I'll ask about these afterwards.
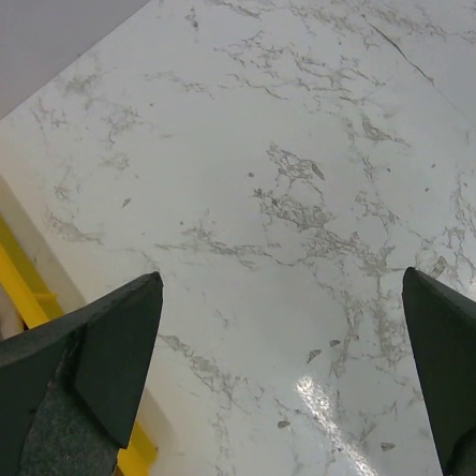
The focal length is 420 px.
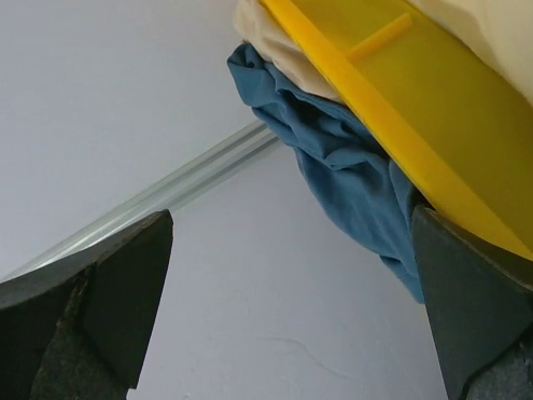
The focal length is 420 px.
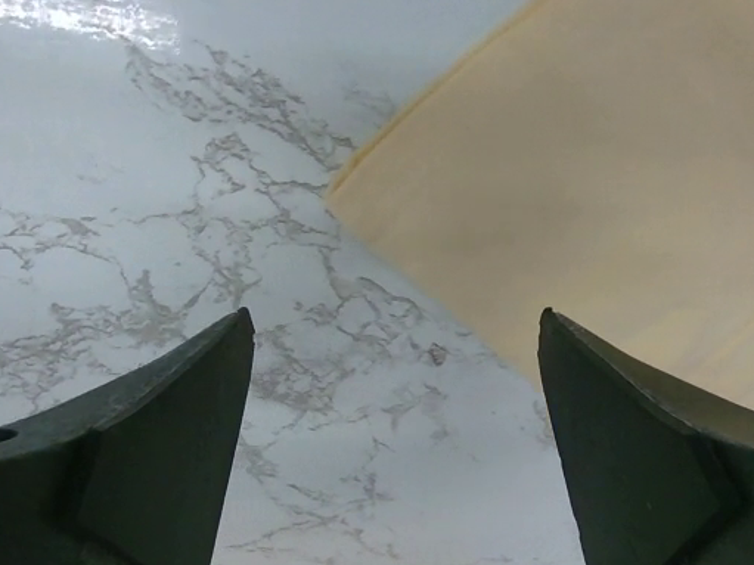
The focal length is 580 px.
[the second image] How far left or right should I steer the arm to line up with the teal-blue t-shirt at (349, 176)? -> 1.3 in right
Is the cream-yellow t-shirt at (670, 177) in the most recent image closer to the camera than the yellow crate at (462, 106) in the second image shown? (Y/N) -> N
